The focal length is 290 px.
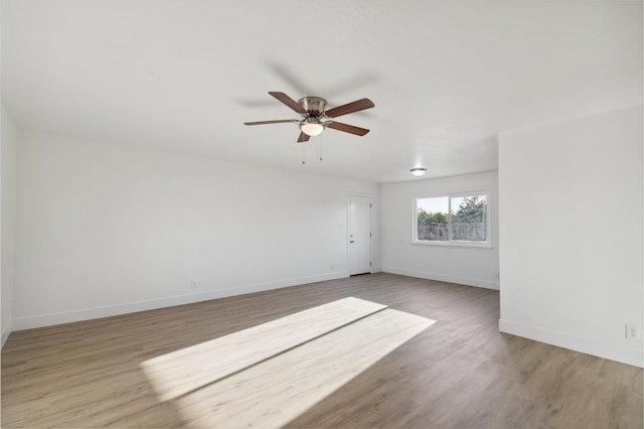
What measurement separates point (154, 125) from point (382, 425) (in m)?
3.93

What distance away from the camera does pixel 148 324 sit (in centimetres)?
396

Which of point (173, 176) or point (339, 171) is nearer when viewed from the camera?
point (173, 176)

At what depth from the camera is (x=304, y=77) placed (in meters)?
2.37

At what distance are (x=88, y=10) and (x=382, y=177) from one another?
6.38 m

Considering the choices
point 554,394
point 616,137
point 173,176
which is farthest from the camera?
point 173,176

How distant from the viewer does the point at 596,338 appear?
305cm

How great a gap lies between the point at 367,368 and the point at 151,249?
386 centimetres

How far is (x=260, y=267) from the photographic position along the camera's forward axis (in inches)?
234

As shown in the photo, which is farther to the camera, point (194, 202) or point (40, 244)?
point (194, 202)

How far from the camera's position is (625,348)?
2.90 metres

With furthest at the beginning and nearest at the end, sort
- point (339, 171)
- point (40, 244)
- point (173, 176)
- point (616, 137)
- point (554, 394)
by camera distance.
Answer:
point (339, 171) → point (173, 176) → point (40, 244) → point (616, 137) → point (554, 394)

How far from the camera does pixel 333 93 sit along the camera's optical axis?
104 inches

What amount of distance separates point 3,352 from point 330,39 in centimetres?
443

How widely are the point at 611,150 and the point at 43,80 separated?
18.0ft

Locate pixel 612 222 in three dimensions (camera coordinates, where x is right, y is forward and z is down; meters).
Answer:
(3.02, 2.98, 0.08)

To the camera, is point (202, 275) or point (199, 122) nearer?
point (199, 122)

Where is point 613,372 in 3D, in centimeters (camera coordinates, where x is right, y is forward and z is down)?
(276, 272, 149)

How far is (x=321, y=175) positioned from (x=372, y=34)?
5.25 metres

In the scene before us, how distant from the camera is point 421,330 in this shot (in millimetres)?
3740

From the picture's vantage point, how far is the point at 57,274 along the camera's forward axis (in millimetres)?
3951

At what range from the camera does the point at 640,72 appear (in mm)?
2273

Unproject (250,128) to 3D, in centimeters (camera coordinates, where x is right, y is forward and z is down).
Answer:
(-92, 366, -110)
